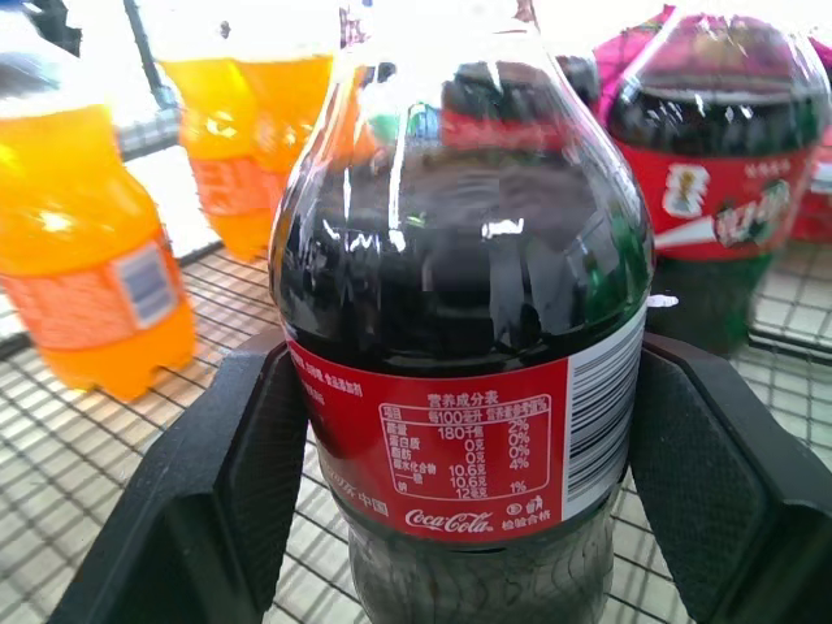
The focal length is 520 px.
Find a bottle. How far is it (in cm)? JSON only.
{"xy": [429, 395], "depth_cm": 6.2}
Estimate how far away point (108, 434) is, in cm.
20.7
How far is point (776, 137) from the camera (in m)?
0.142
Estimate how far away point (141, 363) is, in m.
0.215
